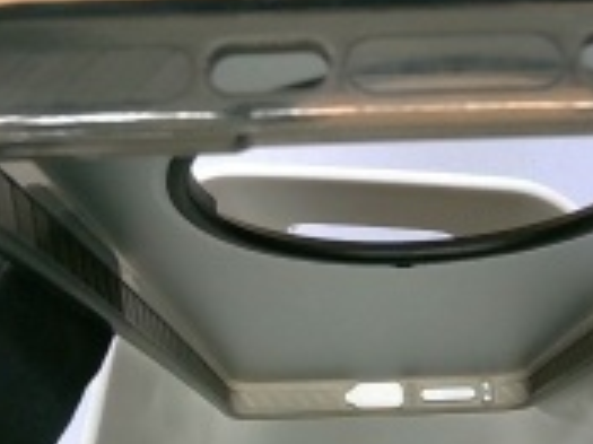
What's the range from the camera to the spot at (11, 333) (inches)? 3 in
depth from camera for the spot at (570, 160)
Give it in inches. 10 in
Checking: how far is the spot at (120, 408) from my camera right now (inches)? 5 in
How far does the camera sit from the spot at (472, 425) (inches)? 9 in
the spot at (110, 371) or the spot at (45, 320) nearer to camera The spot at (45, 320)
The spot at (86, 208) is how far from the camera (inches)? 3 in
